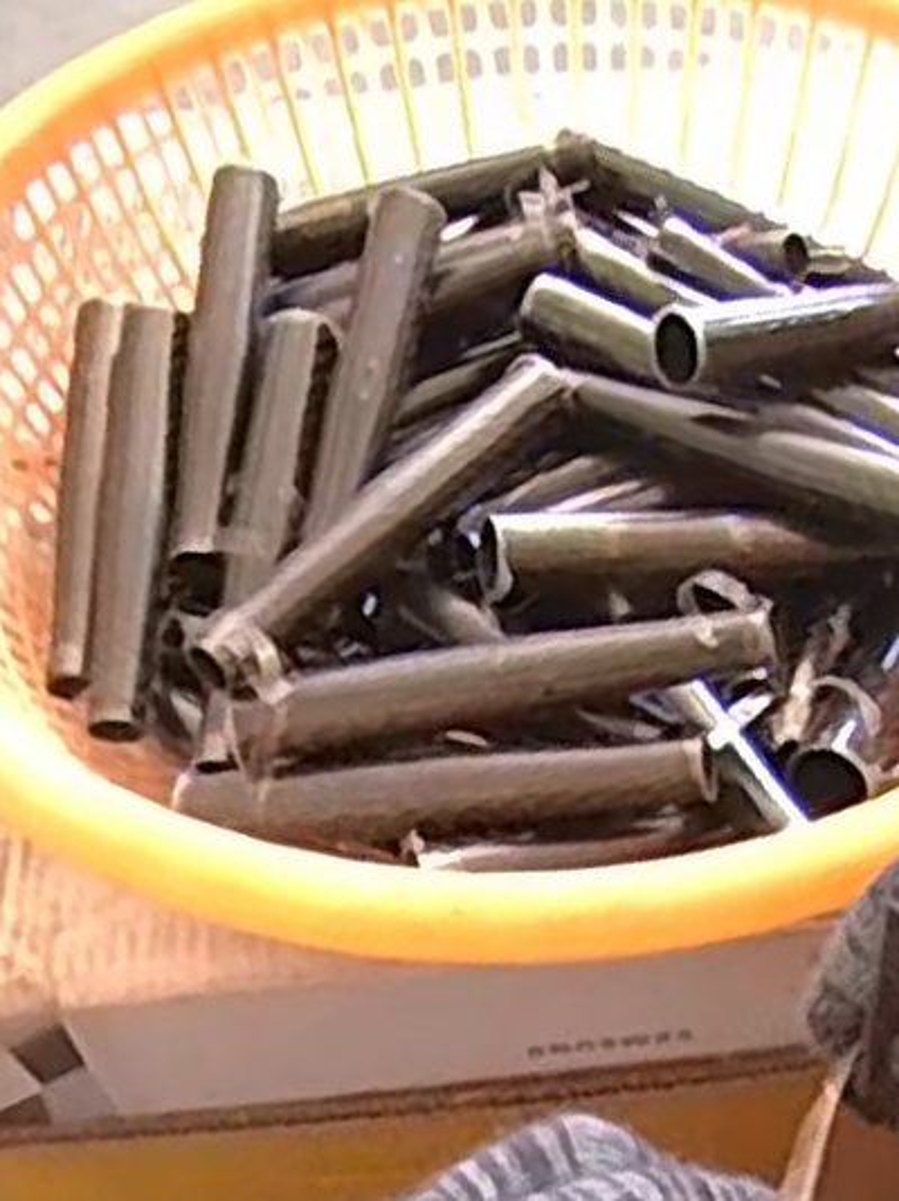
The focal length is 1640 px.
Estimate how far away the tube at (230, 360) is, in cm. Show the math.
Endpoints: (248, 167), (187, 557)
Physical span: about 12.9 cm
Apparent span = sqrt((248 - 187)^2 + (557 - 167)^2) = 395 px
Depth = focal length * physical span / apparent span = 1640 * 12.9 / 395 = 53.6 cm
